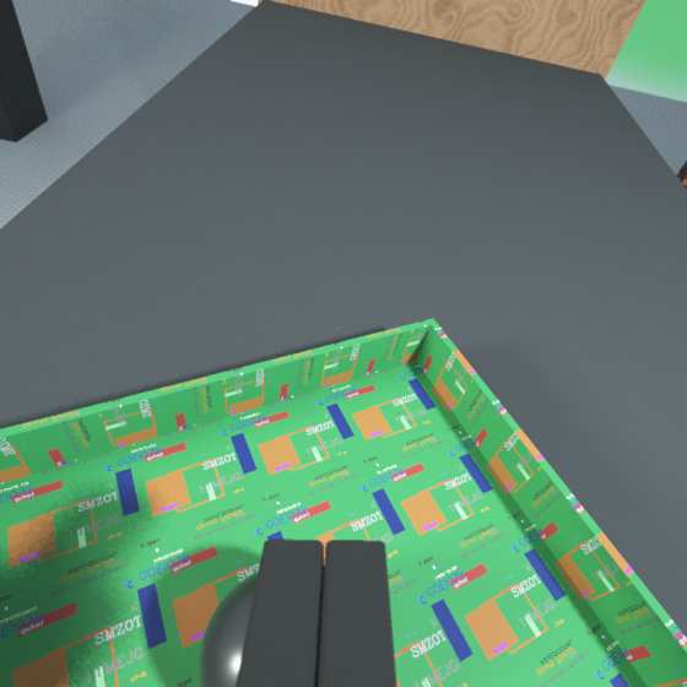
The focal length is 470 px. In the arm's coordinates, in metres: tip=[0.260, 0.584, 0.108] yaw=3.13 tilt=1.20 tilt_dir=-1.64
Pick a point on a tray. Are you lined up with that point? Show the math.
Tray: pixel (323, 465)
Where the gripper would land if lowered vertically: (304, 610)
Gap right in the picture ~ 0.010 m
Gap up in the picture ~ 0.080 m
Picture right, in the arm's axes = (cos(yaw), sin(yaw)) = (cos(3.13), sin(3.13)) = (-1.000, 0.012)
Picture up, in the arm's axes = (-sin(yaw), cos(yaw)) = (-0.012, -1.000)
Move = gap right * picture right + gap up * picture up = 0.010 * (-1.000, 0.012) + 0.080 * (-0.012, -1.000) = (-0.011, -0.080) m
Goal = tip + move = (0.260, 0.584) + (-0.011, -0.080) = (0.249, 0.504) m
Length of the move = sqrt((-0.011)**2 + (-0.080)**2) = 0.081 m
Lined up (within 0.02 m)? 0.081 >= 0.02, so no
